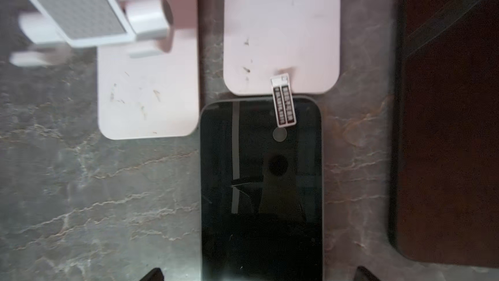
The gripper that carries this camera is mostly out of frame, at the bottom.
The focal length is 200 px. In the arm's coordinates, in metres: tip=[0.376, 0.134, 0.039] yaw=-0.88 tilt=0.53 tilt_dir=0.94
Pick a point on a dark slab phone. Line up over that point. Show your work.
Dark slab phone: pixel (261, 162)
Going straight down, the gripper lands at: (257, 263)
Offset right in the image ≈ 0.003 m
Offset up in the image ≈ 0.054 m
Image right, in the arm's axes = (cos(yaw), sin(yaw)) = (cos(-0.88), sin(-0.88)) = (0.637, -0.771)
Image up, in the arm's axes = (-sin(yaw), cos(yaw)) = (0.771, 0.637)
Move = offset right × image right + offset up × image up = 0.003 × (0.637, -0.771) + 0.054 × (0.771, 0.637) = (0.044, 0.032) m
Target = tip + move = (0.376, 0.134) + (0.044, 0.032) = (0.420, 0.166) m
Length of the move = √(0.044² + 0.032²) = 0.054 m
Already lined up (within 0.02 m)? 0.054 ≥ 0.02, so no
